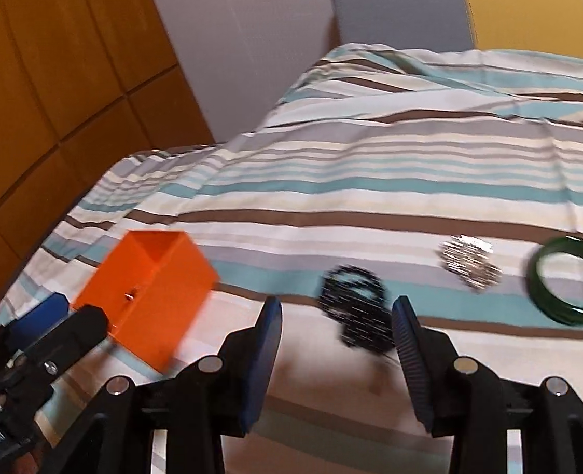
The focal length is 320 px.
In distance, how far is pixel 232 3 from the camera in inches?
43.06

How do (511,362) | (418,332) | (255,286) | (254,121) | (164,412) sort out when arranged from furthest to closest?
(254,121)
(255,286)
(511,362)
(418,332)
(164,412)

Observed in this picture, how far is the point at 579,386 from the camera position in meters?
0.104

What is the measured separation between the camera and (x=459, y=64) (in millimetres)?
625

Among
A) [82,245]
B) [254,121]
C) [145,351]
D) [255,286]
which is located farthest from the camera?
[254,121]

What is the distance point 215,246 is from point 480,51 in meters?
0.790

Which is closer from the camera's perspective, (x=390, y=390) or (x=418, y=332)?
(x=418, y=332)

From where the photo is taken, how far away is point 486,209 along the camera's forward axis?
0.729 ft

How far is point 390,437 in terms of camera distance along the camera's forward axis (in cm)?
13.3

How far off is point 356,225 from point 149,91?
1.409 m

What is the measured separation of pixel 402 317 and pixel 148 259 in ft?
0.913

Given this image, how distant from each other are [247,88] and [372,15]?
819 millimetres

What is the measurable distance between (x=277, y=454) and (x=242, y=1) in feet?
4.798

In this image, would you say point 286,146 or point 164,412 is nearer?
point 164,412

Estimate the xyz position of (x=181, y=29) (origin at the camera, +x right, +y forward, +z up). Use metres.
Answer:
(-0.578, 1.263, 0.998)

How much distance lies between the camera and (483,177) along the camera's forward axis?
0.814ft

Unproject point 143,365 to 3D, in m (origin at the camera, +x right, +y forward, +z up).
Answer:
(-0.124, 0.227, -0.105)

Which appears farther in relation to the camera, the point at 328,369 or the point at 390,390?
the point at 328,369

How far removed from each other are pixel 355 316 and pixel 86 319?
14.8cm

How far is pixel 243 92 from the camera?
1421 millimetres

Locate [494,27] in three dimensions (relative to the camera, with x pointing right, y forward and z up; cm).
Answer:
(50.5, 56.8, 54.7)

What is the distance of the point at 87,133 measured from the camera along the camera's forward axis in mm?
1028

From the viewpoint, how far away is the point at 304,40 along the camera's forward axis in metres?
1.120
